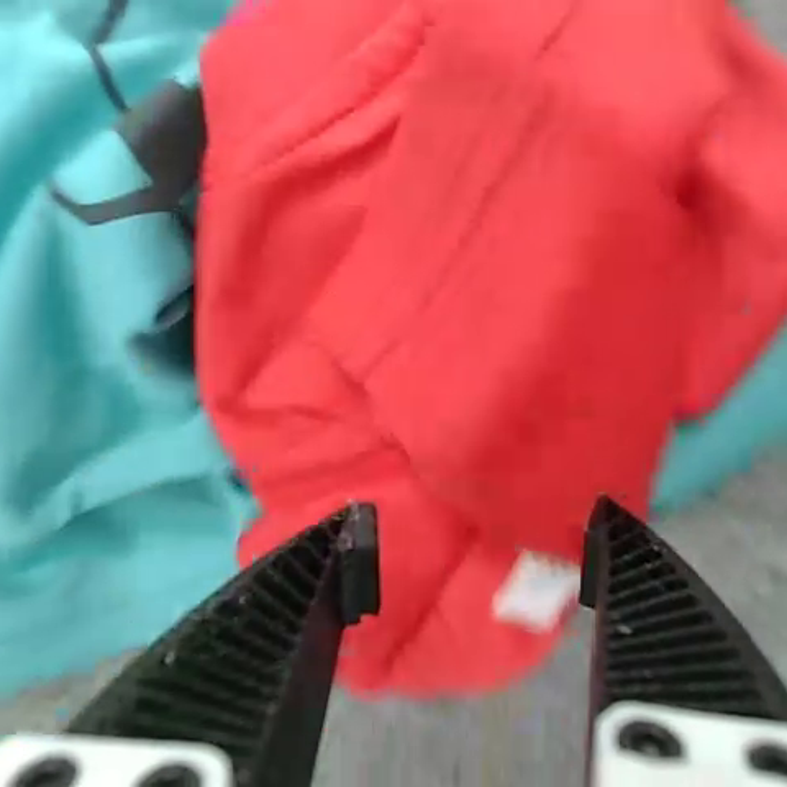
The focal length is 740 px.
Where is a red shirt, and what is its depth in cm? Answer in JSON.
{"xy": [484, 245], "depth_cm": 12.4}
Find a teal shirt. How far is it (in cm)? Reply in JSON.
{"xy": [28, 328], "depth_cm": 14.4}
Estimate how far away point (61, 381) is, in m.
0.15
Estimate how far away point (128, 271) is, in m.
0.14
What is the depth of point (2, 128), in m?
0.14
